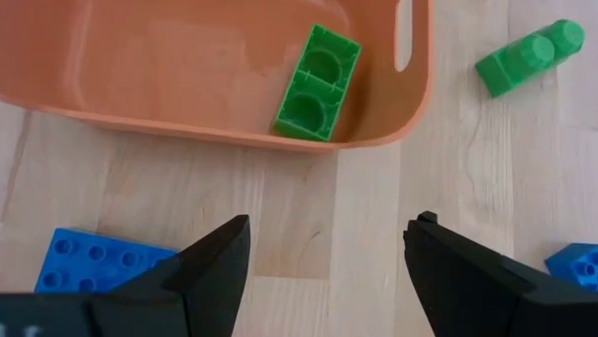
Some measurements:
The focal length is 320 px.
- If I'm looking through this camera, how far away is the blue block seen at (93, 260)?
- 156 millimeters.
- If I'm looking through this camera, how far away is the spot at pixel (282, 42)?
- 220 millimeters.
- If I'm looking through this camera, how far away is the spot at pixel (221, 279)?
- 76 millimeters.
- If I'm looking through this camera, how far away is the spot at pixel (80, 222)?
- 177 millimeters.
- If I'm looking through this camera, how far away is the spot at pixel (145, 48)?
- 200 millimeters.
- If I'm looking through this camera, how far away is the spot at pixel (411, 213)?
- 222 millimeters.
